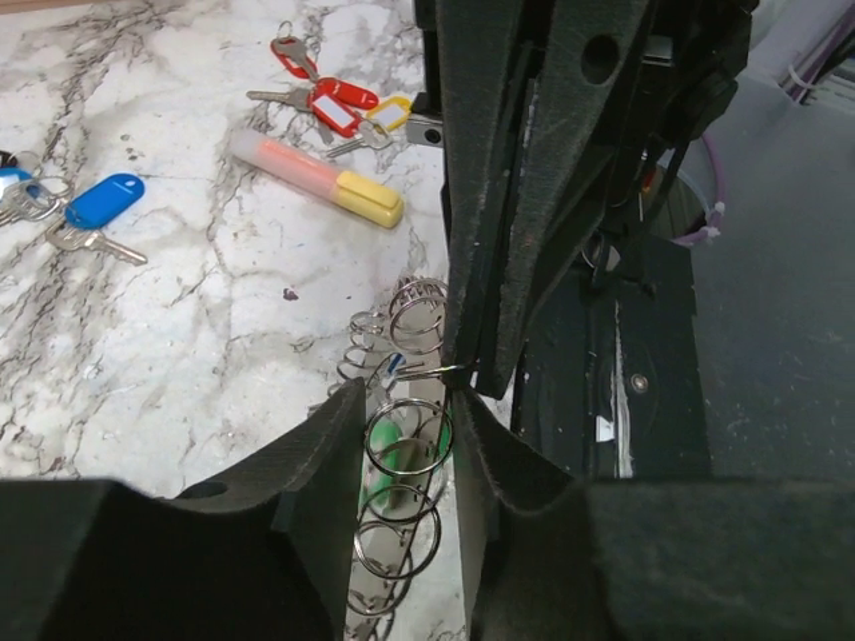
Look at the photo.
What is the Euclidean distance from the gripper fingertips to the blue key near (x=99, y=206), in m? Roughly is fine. Something like 0.25 m.
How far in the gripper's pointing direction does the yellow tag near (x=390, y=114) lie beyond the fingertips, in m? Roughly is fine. Close to 0.30 m.
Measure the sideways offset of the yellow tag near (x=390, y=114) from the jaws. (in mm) Looks like 25 mm left.
